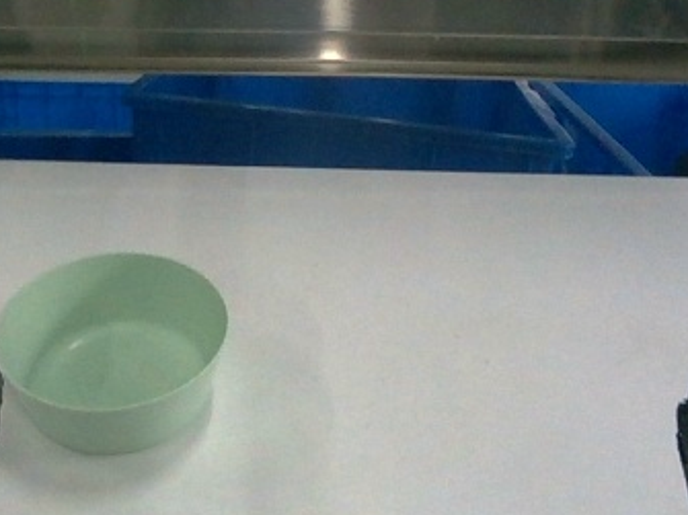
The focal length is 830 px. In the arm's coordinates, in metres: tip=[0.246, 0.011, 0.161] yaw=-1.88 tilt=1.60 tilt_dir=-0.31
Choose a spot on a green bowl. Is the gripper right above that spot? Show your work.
Green bowl: pixel (109, 347)
Where the gripper would land: below the picture
Error right in the picture ≈ -0.098 m
Error up in the picture ≈ 0.286 m
Picture right, in the arm's axes = (cos(yaw), sin(yaw)) = (cos(-1.88), sin(-1.88)) = (-0.304, -0.953)
Picture up, in the arm's axes = (-sin(yaw), cos(yaw)) = (0.953, -0.304)
Move = error right * picture right + error up * picture up = -0.098 * (-0.304, -0.953) + 0.286 * (0.953, -0.304) = (0.302, 0.006) m
New position = tip + move = (0.246, 0.011) + (0.302, 0.006) = (0.548, 0.017) m
Distance to move = sqrt(0.302^2 + 0.006^2) = 0.302 m
Lined up (within 0.02 m)? 0.302 >= 0.02, so no
